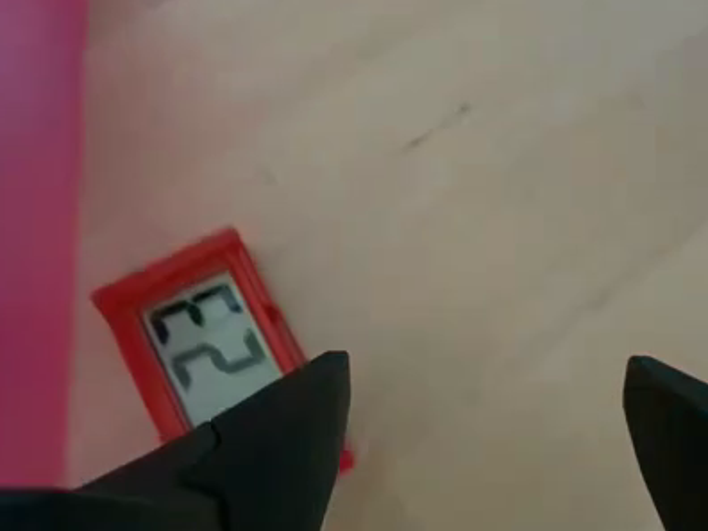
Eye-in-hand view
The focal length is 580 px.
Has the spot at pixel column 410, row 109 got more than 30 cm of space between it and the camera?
No

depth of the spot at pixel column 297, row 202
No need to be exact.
Approx. 16 cm

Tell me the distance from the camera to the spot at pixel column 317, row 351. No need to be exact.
Approx. 15 cm

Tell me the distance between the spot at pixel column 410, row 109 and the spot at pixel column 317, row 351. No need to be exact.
Approx. 7 cm

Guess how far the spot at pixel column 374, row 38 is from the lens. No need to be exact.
Approx. 17 cm

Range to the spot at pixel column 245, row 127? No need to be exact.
Approx. 16 cm

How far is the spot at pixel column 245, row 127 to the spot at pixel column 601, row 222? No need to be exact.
Approx. 10 cm

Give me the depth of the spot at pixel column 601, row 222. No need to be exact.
Approx. 15 cm

